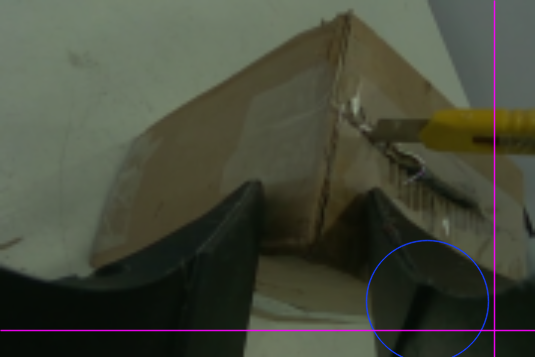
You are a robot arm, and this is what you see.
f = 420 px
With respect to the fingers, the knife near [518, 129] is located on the right.
